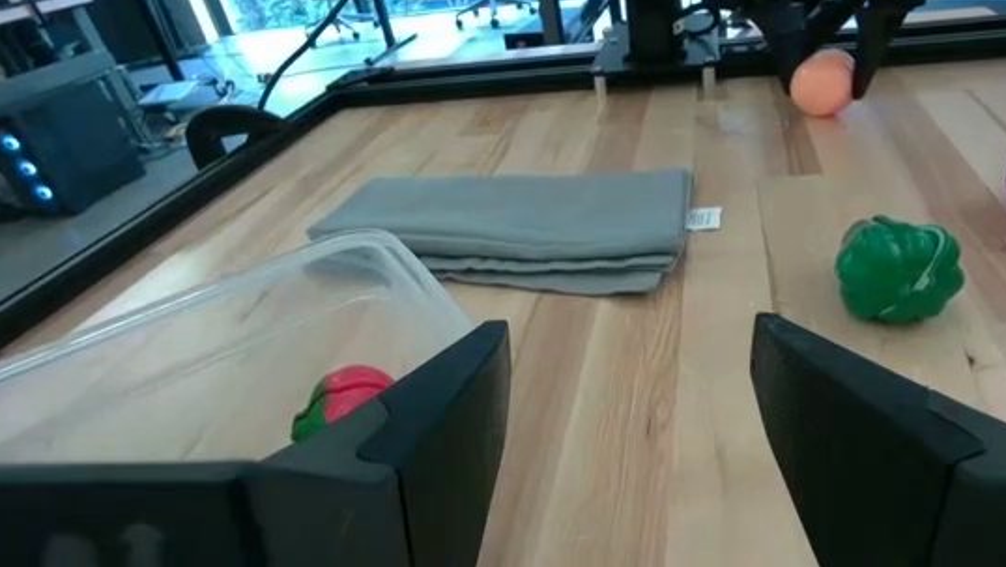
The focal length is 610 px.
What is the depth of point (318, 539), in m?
0.04
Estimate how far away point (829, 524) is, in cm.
8.0
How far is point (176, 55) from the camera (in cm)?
376.4
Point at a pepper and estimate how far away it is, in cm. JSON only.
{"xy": [898, 270], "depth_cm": 26.2}
